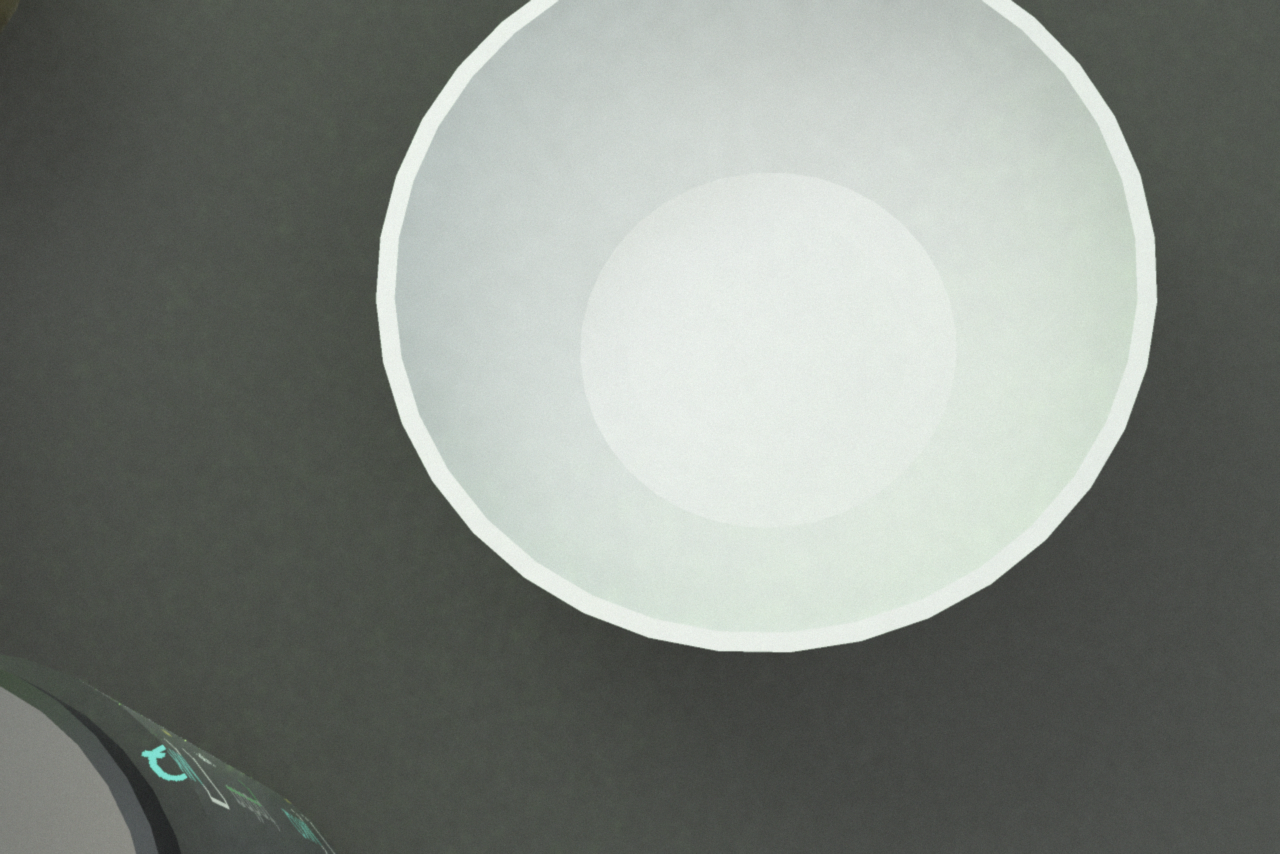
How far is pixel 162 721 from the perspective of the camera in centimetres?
38.5

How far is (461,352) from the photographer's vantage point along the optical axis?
375 mm

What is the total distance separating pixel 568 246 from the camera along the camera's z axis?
39.5 centimetres

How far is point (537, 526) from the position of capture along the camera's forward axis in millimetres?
363

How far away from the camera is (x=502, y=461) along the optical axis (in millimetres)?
370

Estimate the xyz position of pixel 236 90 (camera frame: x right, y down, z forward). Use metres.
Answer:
(-0.077, -0.064, 0.420)

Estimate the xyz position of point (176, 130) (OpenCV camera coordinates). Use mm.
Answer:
(-88, -56, 419)

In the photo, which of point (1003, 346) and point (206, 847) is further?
point (1003, 346)

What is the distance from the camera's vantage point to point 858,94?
39.2 centimetres

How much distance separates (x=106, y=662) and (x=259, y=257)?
7.9 centimetres

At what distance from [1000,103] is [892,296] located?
0.129 ft

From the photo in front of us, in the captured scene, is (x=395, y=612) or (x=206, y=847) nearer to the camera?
(x=206, y=847)

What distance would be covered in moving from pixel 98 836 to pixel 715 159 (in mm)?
187

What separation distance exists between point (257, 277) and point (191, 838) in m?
0.154

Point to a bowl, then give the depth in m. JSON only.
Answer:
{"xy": [766, 306], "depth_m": 0.395}

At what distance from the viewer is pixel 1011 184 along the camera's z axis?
15.01 inches

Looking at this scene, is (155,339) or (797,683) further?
(155,339)

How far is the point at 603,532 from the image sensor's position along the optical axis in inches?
14.68
